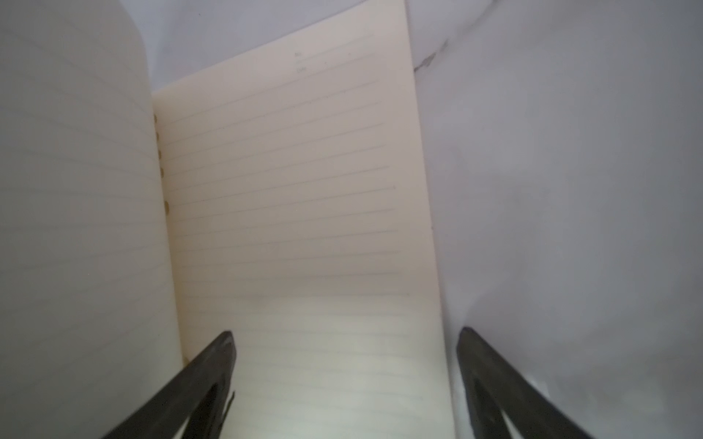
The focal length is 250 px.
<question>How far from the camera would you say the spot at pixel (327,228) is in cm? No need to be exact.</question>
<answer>around 11 centimetres</answer>
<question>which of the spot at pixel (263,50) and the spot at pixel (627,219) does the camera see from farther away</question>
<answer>the spot at pixel (263,50)</answer>
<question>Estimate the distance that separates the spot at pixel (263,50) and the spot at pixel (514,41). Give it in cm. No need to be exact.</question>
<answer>around 10 centimetres</answer>
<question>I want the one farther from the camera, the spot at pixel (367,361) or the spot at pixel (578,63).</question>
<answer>the spot at pixel (367,361)</answer>
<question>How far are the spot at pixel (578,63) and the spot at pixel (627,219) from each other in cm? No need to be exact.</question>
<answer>around 5 centimetres</answer>
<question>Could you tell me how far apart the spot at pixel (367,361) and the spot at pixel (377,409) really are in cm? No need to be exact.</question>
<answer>around 2 centimetres</answer>
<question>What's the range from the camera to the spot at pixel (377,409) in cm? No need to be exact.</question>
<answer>around 11 centimetres</answer>
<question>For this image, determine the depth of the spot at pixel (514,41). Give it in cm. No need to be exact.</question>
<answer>around 8 centimetres</answer>
